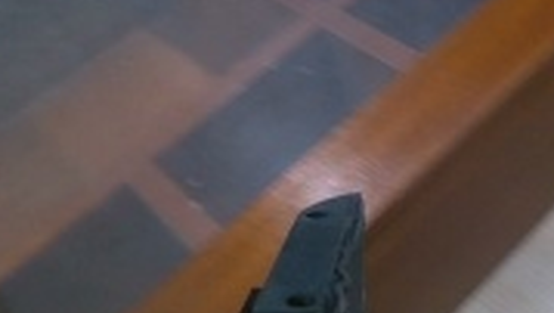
[INFO] the spot at pixel <193, 137> compared to the spot at pixel <205, 264>, nearer: the spot at pixel <205, 264>
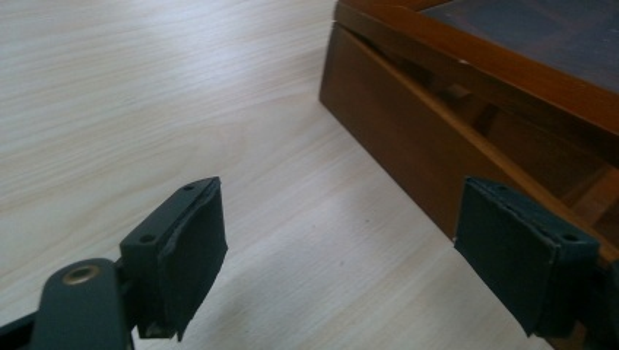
[INFO] the spot at pixel <380, 63> compared to the spot at pixel <97, 271>, nearer: the spot at pixel <97, 271>
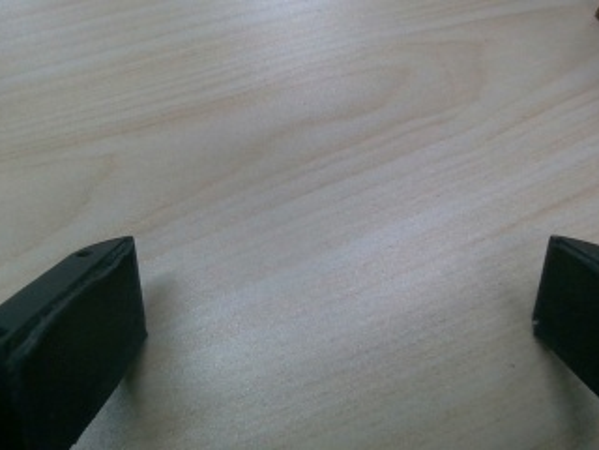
[INFO] the spot at pixel <478, 261> compared to the spot at pixel <379, 74>, nearer: the spot at pixel <478, 261>
